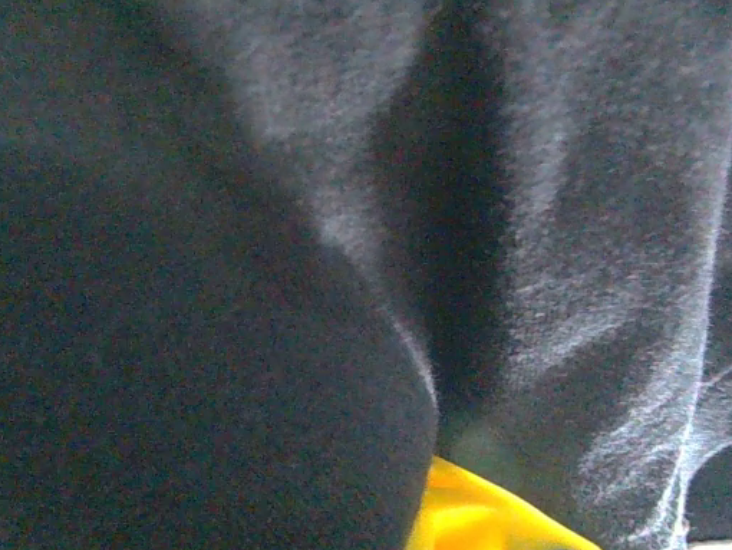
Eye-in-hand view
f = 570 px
- Straight-line distance, the point at (460, 499) to the point at (303, 201) (cm)?
- 4.6 centimeters.
- How far from the camera would you say the point at (13, 152) is (cm)?
- 6.7 centimeters.
- Find the distance between the point at (460, 499) and the camera. In cm, please.
- 7.4 centimeters.
- the depth at the point at (482, 381) (cm)?
- 9.7 centimeters.
- Has the point at (358, 473) got more than 4 centimeters of space between it and the camera? True or false?
- True.
- Next, the distance between the point at (13, 152) and the point at (482, 381). In cm, please.
- 7.7 centimeters.
- What's the camera depth reading for the point at (303, 201) (cm)?
- 8.2 centimeters.
